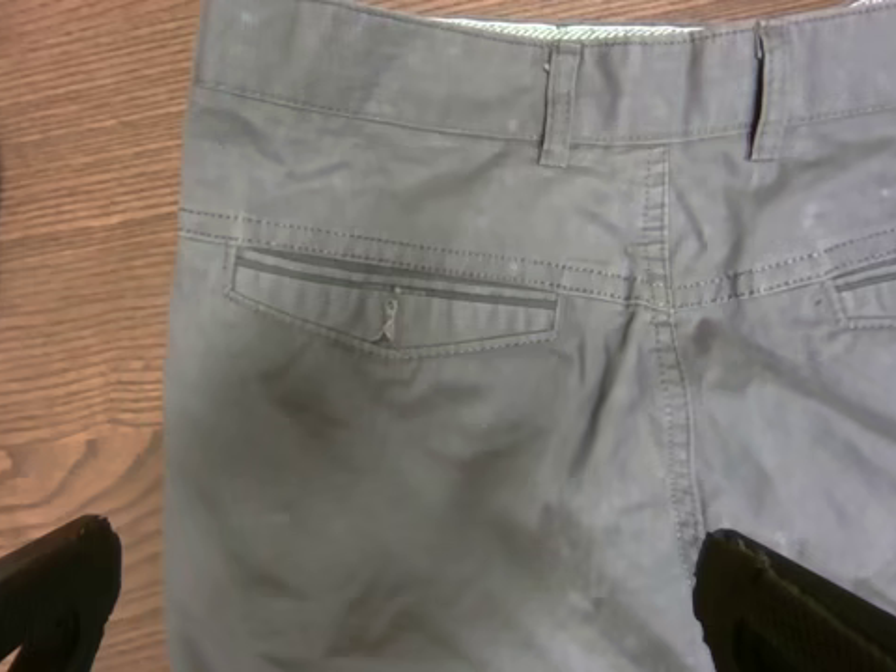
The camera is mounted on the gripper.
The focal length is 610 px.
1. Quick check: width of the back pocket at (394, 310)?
36 mm
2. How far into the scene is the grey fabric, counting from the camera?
245 mm
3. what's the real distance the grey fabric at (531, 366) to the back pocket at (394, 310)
60 mm
